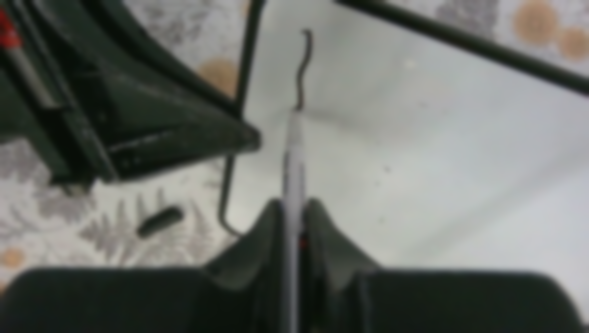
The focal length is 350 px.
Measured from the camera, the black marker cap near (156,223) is 30.8 cm away.
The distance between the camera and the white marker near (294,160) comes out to 15.0 cm.
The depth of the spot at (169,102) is 17.4 cm.
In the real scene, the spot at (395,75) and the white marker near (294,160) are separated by 5.8 cm, point to point.
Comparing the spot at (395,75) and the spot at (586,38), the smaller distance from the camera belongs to the spot at (395,75).
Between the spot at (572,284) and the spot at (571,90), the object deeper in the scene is the spot at (572,284).
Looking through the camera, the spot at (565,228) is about 19.6 cm away.
